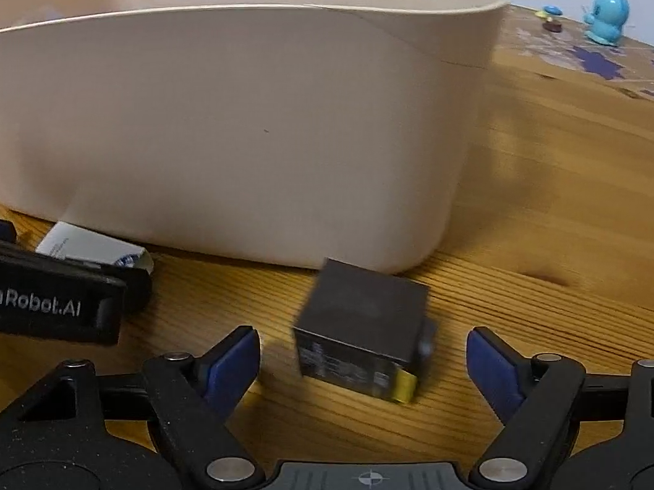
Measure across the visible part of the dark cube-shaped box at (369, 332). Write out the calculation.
Physical size ≈ 4.0 cm
Edges: (299, 313), (432, 349)
Size in pixels = √((432 − 299)² + (349 − 313)²) = 138 px
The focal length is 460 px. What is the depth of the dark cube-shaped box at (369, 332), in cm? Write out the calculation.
Distance from the camera = focal length × physical size ÷ size in pixels = 460 × 4.0 ÷ 138 = 13.3 cm
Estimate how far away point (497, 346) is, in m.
0.12
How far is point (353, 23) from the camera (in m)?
0.11
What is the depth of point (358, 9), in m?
0.10
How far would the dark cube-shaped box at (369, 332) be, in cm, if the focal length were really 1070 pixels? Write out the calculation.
Distance from the camera = focal length × physical size ÷ size in pixels = 1070 × 4.0 ÷ 138 = 31.0 cm
